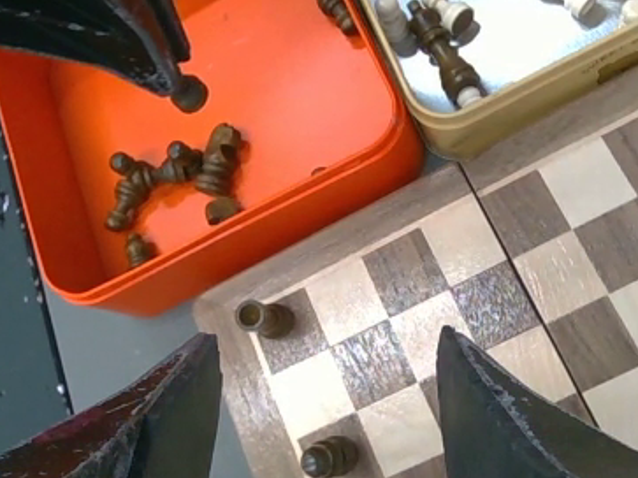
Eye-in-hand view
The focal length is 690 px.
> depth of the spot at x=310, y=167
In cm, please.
35.6
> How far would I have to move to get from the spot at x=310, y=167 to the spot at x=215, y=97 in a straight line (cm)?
7.2
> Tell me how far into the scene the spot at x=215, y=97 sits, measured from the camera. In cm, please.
38.3
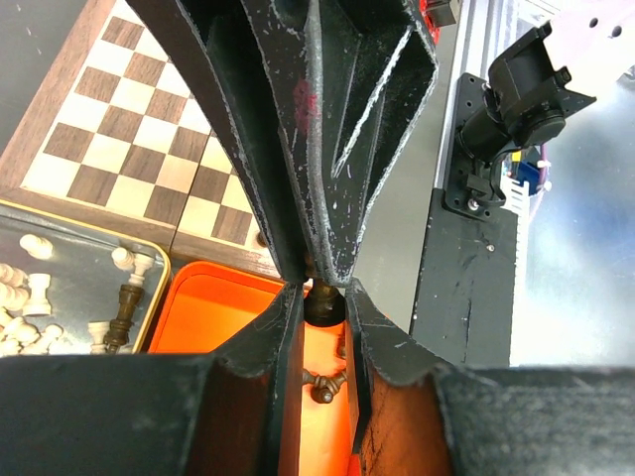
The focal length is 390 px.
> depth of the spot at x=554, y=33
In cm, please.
32.3
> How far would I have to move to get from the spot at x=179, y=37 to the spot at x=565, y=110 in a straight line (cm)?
36.5
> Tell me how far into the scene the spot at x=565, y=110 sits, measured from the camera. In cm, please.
34.8
